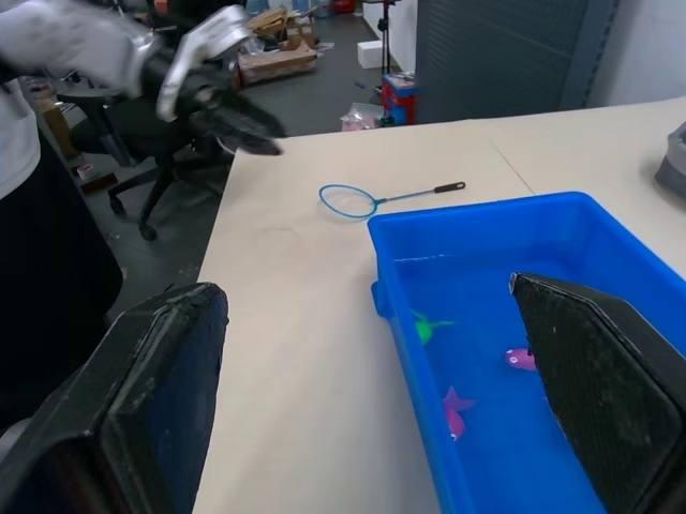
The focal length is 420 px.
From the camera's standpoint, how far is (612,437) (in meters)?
0.066

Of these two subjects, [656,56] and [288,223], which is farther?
[656,56]

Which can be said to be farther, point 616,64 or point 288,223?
point 616,64

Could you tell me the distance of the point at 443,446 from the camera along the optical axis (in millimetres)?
198

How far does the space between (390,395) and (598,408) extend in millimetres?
249

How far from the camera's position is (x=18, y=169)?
1.369 ft

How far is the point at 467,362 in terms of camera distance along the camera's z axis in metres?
0.305

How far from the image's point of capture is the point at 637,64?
2.761ft

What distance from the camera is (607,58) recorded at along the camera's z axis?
2.849 ft

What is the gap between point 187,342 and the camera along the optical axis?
70 millimetres

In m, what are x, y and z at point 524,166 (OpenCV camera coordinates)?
(0.247, -0.115, 0.562)

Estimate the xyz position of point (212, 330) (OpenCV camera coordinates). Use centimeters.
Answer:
(-2.6, 1.6, 8.7)

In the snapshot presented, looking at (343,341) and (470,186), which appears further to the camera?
(470,186)

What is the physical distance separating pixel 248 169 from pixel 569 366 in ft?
1.845

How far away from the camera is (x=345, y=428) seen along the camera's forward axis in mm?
291

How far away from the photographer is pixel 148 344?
0.211 feet

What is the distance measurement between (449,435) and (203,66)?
350 millimetres

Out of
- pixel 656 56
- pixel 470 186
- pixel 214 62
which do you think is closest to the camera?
pixel 214 62

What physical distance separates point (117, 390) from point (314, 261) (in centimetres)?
37.8

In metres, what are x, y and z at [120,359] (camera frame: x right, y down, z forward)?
(-0.032, 0.016, 0.061)

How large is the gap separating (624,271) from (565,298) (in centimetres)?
30.0

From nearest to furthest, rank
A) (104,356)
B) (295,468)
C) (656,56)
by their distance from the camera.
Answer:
(104,356)
(295,468)
(656,56)

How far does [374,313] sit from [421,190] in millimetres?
216
